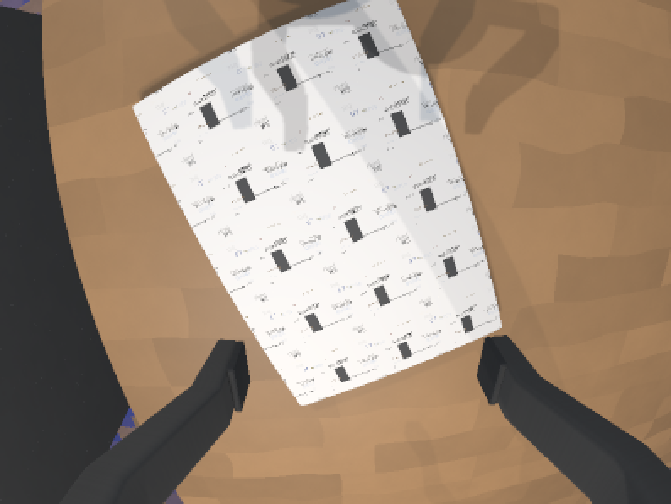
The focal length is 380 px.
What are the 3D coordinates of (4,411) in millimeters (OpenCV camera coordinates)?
(-496, 230, 381)

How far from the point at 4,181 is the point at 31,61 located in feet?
0.75

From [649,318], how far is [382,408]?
0.29 metres

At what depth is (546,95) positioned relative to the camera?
0.728ft

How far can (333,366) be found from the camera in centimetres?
27.2

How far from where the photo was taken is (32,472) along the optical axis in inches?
15.80

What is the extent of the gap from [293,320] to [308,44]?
176 mm

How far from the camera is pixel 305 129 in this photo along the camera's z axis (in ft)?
0.70

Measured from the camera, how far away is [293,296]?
25.0 centimetres

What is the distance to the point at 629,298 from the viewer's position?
0.29m

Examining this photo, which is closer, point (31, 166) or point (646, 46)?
point (646, 46)

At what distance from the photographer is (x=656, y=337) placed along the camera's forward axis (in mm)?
309

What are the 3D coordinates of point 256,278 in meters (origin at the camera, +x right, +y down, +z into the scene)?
(-0.052, 0.017, 0.244)

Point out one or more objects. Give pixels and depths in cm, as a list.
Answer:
- book [328,197]: 22.8 cm

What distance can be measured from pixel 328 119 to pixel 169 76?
10.6 centimetres

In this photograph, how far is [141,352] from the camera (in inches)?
10.97
